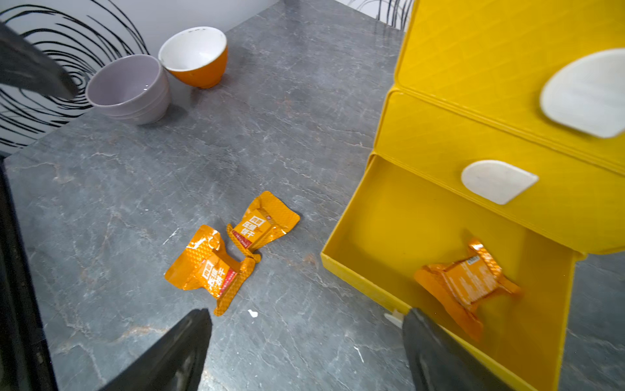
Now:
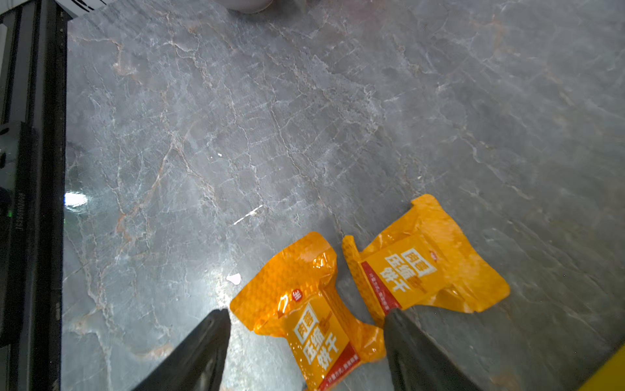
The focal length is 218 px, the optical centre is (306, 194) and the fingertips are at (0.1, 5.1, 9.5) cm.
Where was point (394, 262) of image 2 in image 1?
[246, 225]
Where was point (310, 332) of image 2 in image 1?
[210, 272]
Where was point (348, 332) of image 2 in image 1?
[230, 264]
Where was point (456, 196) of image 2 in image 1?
[279, 187]
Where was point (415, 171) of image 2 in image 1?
[258, 182]
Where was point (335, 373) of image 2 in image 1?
[225, 284]
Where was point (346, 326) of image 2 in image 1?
[229, 263]
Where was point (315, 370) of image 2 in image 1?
[215, 287]
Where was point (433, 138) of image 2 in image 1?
[265, 163]
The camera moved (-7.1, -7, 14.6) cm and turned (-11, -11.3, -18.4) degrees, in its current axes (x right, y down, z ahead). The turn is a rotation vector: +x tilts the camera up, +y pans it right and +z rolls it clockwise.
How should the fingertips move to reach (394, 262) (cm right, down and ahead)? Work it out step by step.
In image 1: (246, 225)
Lens distortion: small
With the camera's turn undone = (246, 225) rotated by (11, 11.3, 18.4) degrees = (290, 170)
Parallax in x = 290 - 394 = -104 px
Pixels from centre = 290 - 306 = -16 px
Depth = (focal length * move right - pixels from centre * move ahead) / parallax = (218 * (-7.1) - (-16) * 14.6) / (-104) = (-1547.8 - (-233.6)) / (-104) = -1314.2 / (-104) = 12.6 cm
Right of the camera ~ 5.1 cm
Down from the camera ~ 3.7 cm
Offset = (right, down, depth) - fingertips = (5.1, 3.7, 12.6) - (0.1, 5.1, 9.5) = (5.0, -1.4, 3.1) cm
Is that point where the fingertips would close? no
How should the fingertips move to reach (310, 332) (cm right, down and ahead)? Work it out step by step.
In image 1: (210, 272)
Lens distortion: small
With the camera's turn undone = (210, 272) rotated by (11, 11.3, 18.4) degrees = (249, 200)
Parallax in y = 200 - 332 = -132 px
Pixels from centre = 200 - 194 = 6 px
Depth = (focal length * move down - pixels from centre * move ahead) / parallax = (218 * (-7) - 6 * 14.6) / (-132) = (-1526 - 87.6) / (-132) = -1613.6 / (-132) = 12.2 cm
Right of the camera ~ 0.3 cm
Down from the camera ~ 7.1 cm
Offset = (right, down, depth) - fingertips = (0.3, 7.1, 12.2) - (0.1, 5.1, 9.5) = (0.2, 2.0, 2.7) cm
Is that point where the fingertips would close? no
